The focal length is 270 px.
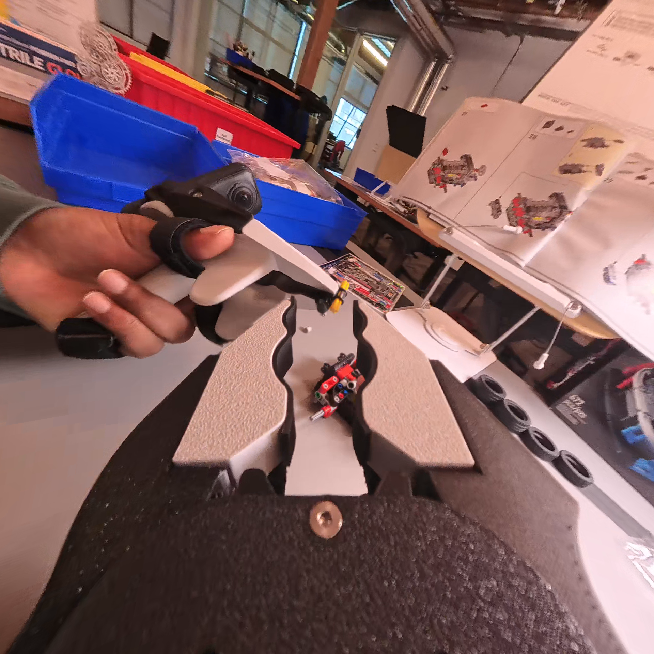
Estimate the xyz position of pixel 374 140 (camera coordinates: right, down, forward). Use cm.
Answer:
(82.1, -319.8, 470.5)

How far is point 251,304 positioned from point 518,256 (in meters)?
0.383

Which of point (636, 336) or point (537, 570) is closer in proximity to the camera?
point (537, 570)

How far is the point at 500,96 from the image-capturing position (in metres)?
3.722

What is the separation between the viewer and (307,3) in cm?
491.7

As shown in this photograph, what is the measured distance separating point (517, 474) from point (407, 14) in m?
5.331

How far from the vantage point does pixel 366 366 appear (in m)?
0.106

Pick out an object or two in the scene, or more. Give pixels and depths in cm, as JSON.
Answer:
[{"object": "pin", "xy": [339, 296], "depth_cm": 15.5}, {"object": "open instruction booklet", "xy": [513, 170], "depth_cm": 40.1}, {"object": "red bin", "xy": [212, 106], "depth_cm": 62.9}]

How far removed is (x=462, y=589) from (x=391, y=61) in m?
5.892

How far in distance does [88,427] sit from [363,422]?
198mm

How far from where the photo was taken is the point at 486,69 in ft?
12.466

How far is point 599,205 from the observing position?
0.357 m

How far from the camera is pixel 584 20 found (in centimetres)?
267.8

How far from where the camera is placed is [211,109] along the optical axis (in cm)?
63.7

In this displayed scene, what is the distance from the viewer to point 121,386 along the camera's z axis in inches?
8.06

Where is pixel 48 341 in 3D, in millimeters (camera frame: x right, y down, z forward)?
(-210, 11, 207)

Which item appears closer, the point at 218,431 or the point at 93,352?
the point at 218,431

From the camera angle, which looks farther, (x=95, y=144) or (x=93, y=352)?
(x=95, y=144)
